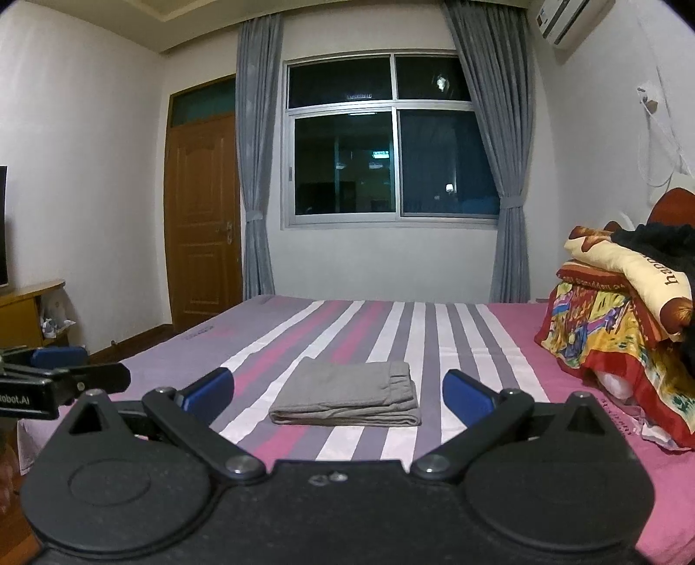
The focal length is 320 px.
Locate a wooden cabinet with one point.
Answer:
(30, 313)

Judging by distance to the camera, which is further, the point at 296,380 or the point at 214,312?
the point at 214,312

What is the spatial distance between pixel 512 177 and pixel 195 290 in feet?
8.882

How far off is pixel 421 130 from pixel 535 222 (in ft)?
3.597

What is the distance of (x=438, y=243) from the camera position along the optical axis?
7.427ft

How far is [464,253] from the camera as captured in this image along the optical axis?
2240 mm

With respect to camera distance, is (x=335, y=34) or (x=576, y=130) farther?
(x=335, y=34)

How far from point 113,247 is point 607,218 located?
326.7 centimetres

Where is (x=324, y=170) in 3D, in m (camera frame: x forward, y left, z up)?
(2.344, 0.126, 0.977)

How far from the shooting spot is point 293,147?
7.594 ft

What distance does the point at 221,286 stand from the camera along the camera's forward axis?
2574 millimetres

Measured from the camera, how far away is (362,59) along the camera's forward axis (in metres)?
2.074

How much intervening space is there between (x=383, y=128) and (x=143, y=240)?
2.144 m

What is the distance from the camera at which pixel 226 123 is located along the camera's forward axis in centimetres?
224.9

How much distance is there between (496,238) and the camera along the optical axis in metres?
2.174

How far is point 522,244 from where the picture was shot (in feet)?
6.705

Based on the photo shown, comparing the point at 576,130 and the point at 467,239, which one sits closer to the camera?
the point at 576,130

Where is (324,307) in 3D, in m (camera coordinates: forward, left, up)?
(1.577, 0.080, -0.047)
